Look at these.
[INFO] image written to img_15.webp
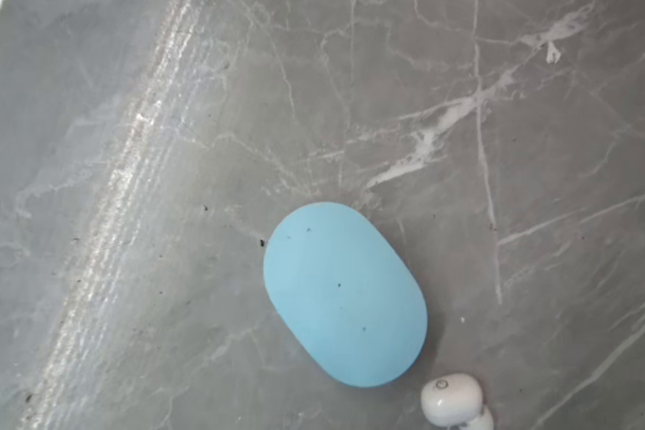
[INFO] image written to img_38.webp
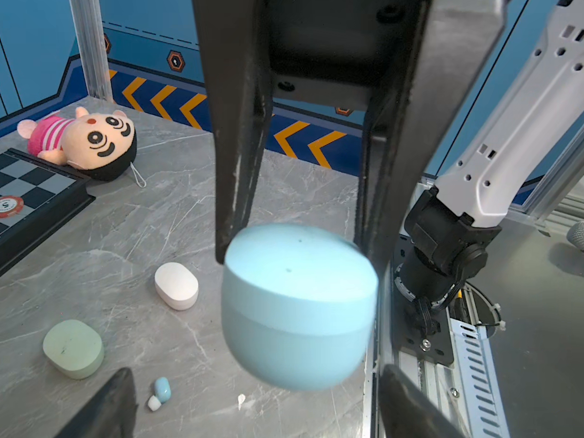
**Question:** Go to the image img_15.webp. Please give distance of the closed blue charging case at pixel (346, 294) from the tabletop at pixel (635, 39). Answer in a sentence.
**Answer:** The distance is about 15 centimeters.

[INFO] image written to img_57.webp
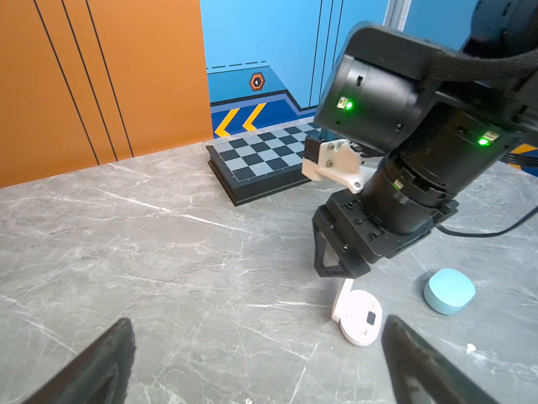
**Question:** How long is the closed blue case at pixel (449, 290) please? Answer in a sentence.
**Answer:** I'd put the closed blue case at pixel (449, 290) at 6 centimeters.

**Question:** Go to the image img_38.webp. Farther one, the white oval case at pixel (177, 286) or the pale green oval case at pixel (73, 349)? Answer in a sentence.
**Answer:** The white oval case, it's more distant.

